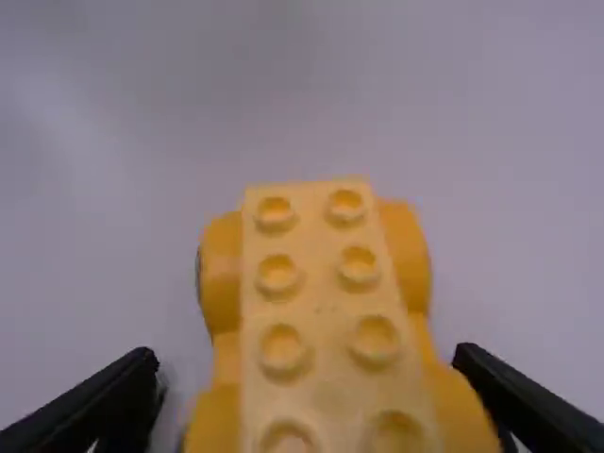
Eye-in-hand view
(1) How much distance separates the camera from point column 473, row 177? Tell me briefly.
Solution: The distance between the lens and point column 473, row 177 is 14.9 cm.
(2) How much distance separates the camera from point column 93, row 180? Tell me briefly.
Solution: The distance between the lens and point column 93, row 180 is 15.8 cm.
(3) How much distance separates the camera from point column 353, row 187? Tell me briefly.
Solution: The distance between the lens and point column 353, row 187 is 8.9 cm.
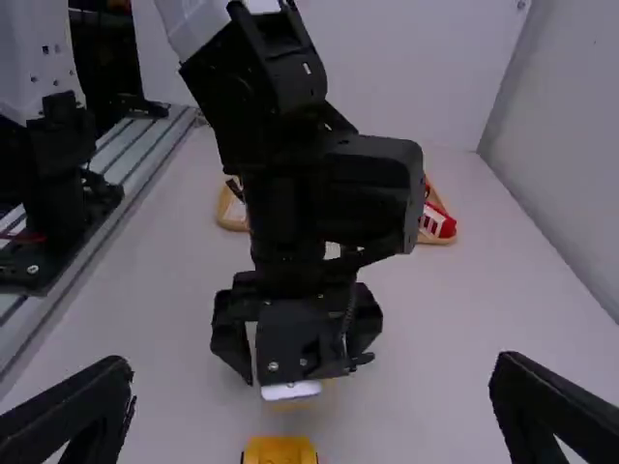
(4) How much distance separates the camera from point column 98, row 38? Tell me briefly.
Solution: The distance between the lens and point column 98, row 38 is 155.8 cm.
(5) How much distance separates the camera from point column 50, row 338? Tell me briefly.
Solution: The distance between the lens and point column 50, row 338 is 38.1 cm.
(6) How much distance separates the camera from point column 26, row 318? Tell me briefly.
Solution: The distance between the lens and point column 26, row 318 is 35.2 cm.
